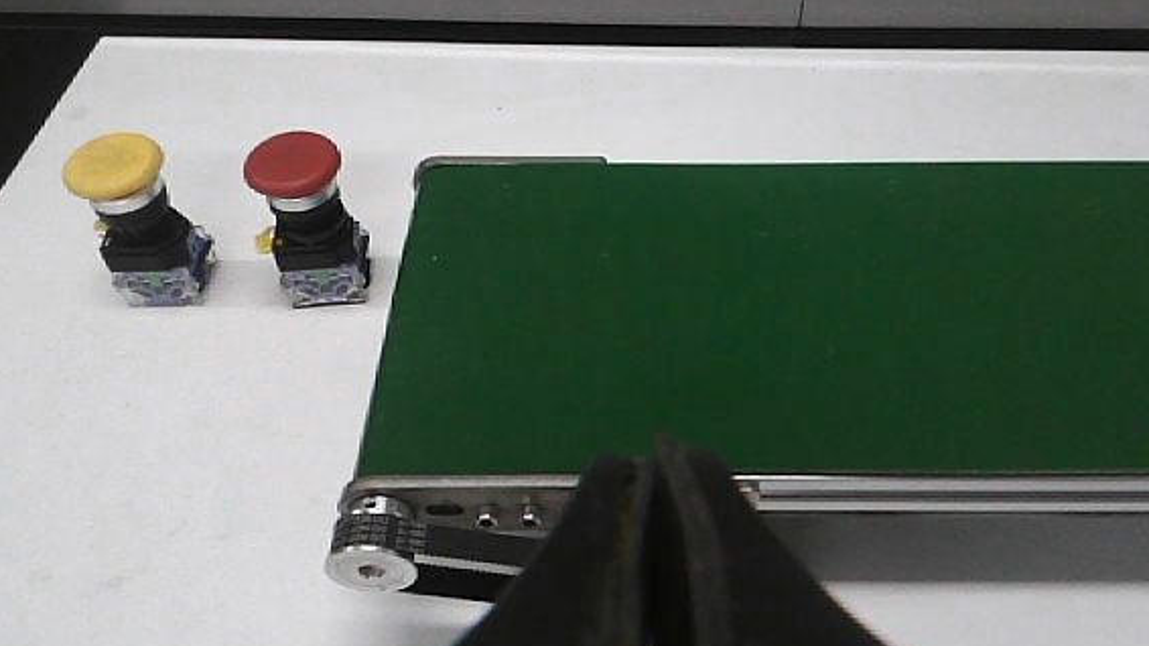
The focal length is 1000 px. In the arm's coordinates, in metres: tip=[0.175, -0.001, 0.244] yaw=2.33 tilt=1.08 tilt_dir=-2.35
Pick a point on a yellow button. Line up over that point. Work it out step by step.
Yellow button: at (124, 214)
Going straight down, the gripper lands: below the image
Gap right in the image ≈ -0.217 m
Gap up in the image ≈ 0.242 m
Image right, in the arm's axes = (cos(yaw), sin(yaw)) = (cos(2.33), sin(2.33)) = (-0.688, 0.725)
Image up, in the arm's axes = (-sin(yaw), cos(yaw)) = (-0.725, -0.688)
Move = gap right * image right + gap up * image up = -0.217 * (-0.688, 0.725) + 0.242 * (-0.725, -0.688) = (-0.026, -0.324) m
Target = tip + move = (0.175, -0.001) + (-0.026, -0.324) = (0.149, -0.325) m
Length of the move = sqrt((-0.026)^2 + (-0.324)^2) = 0.325 m
Lined up before the move (within 0.02 m)? 0.325 >= 0.02, so no
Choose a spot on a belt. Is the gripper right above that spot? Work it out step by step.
Belt: at (808, 305)
Going straight down, the gripper lands: below the image
Gap right in the image ≈ 0.055 m
Gap up in the image ≈ 0.186 m
Image right, in the arm's axes = (cos(yaw), sin(yaw)) = (cos(2.33), sin(2.33)) = (-0.688, 0.725)
Image up, in the arm's axes = (-sin(yaw), cos(yaw)) = (-0.725, -0.688)
Move = gap right * image right + gap up * image up = 0.055 * (-0.688, 0.725) + 0.186 * (-0.725, -0.688) = (-0.173, -0.088) m
Target = tip + move = (0.175, -0.001) + (-0.173, -0.088) = (0.002, -0.089) m
Length of the move = sqrt((-0.173)^2 + (-0.088)^2) = 0.194 m
Lined up (within 0.02 m)? 0.194 >= 0.02, so no
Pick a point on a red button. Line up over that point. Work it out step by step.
Red button: at (303, 212)
Going straight down, the gripper lands: below the image
Gap right in the image ≈ -0.145 m
Gap up in the image ≈ 0.244 m
Image right, in the arm's axes = (cos(yaw), sin(yaw)) = (cos(2.33), sin(2.33)) = (-0.688, 0.725)
Image up, in the arm's axes = (-sin(yaw), cos(yaw)) = (-0.725, -0.688)
Move = gap right * image right + gap up * image up = -0.145 * (-0.688, 0.725) + 0.244 * (-0.725, -0.688) = (-0.077, -0.273) m
Target = tip + move = (0.175, -0.001) + (-0.077, -0.273) = (0.098, -0.274) m
Length of the move = sqrt((-0.077)^2 + (-0.273)^2) = 0.284 m
Lined up before the move (within 0.02 m)? 0.284 >= 0.02, so no
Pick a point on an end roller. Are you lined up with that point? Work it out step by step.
End roller: at (376, 559)
Going straight down, the gripper lands: below the image
Gap right in the image ≈ -0.084 m
Gap up in the image ≈ 0.086 m
Image right, in the arm's axes = (cos(yaw), sin(yaw)) = (cos(2.33), sin(2.33)) = (-0.688, 0.725)
Image up, in the arm's axes = (-sin(yaw), cos(yaw)) = (-0.725, -0.688)
Move = gap right * image right + gap up * image up = -0.084 * (-0.688, 0.725) + 0.086 * (-0.725, -0.688) = (-0.005, -0.120) m
Target = tip + move = (0.175, -0.001) + (-0.005, -0.120) = (0.170, -0.121) m
Length of the move = sqrt((-0.005)^2 + (-0.120)^2) = 0.120 m
Lined up (within 0.02 m)? 0.120 >= 0.02, so no
